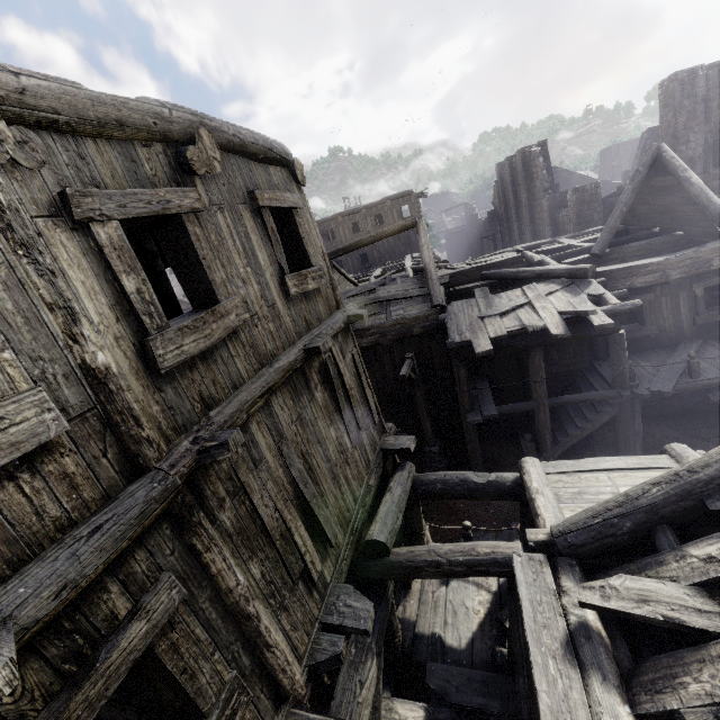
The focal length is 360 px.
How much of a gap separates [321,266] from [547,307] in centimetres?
788

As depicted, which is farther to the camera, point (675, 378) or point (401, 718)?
point (675, 378)

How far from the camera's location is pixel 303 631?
395cm

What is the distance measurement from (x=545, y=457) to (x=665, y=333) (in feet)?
19.2

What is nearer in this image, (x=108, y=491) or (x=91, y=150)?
(x=108, y=491)

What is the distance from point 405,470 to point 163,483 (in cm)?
498

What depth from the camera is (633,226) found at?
54.3ft

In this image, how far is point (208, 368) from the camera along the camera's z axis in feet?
11.5

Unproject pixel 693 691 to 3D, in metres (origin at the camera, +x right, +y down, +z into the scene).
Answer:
(2.46, 2.45, 2.66)

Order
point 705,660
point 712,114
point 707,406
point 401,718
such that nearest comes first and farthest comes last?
point 705,660 < point 401,718 < point 707,406 < point 712,114

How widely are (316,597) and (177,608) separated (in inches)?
79.8

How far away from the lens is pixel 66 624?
7.00 ft

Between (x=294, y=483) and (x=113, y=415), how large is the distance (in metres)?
2.27

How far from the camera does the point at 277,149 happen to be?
5402mm

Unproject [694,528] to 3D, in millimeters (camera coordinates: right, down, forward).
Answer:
(3604, 1811, 3877)

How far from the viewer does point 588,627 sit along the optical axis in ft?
11.3

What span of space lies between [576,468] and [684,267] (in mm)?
9746

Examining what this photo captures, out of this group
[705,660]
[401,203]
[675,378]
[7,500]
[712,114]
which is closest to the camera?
[7,500]

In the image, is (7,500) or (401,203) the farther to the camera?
(401,203)

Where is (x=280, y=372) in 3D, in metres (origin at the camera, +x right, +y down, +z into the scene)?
(-0.95, 0.16, 4.33)

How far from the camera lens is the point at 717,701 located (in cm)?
252

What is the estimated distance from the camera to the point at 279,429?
4246mm

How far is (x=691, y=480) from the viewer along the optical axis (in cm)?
355
